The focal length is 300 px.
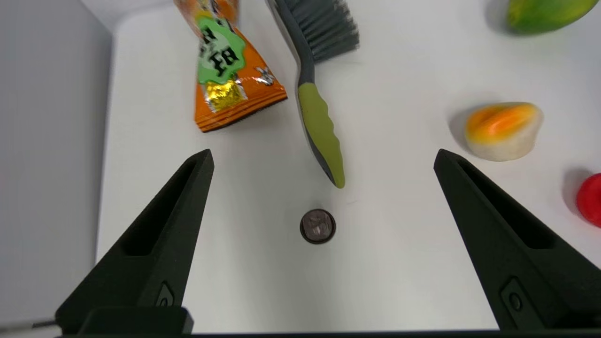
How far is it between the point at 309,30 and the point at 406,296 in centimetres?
29.6

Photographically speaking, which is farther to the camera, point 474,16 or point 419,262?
point 474,16

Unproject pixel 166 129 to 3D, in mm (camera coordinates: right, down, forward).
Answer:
(-171, -54, 373)

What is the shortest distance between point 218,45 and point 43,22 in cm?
20.1

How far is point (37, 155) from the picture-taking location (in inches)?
11.29

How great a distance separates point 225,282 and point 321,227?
0.108m

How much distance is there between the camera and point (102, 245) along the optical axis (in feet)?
1.078

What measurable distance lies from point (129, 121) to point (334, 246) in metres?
0.302

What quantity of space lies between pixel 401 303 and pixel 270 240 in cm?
13.5

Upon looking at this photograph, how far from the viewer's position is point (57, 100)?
32.8 cm

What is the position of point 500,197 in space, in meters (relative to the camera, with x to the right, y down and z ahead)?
(0.060, 0.007, 0.092)

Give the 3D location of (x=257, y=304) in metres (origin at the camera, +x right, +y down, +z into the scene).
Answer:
(-0.045, 0.124, 0.285)

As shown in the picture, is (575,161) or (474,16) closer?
(575,161)

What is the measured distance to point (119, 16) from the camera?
1.432 ft

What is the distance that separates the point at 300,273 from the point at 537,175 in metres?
0.249

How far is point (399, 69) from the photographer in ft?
1.172

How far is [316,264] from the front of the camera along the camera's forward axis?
291 millimetres

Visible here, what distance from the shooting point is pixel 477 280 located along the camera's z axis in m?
0.267

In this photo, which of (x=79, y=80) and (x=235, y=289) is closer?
(x=235, y=289)

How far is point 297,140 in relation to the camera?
0.342m

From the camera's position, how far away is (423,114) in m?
0.332
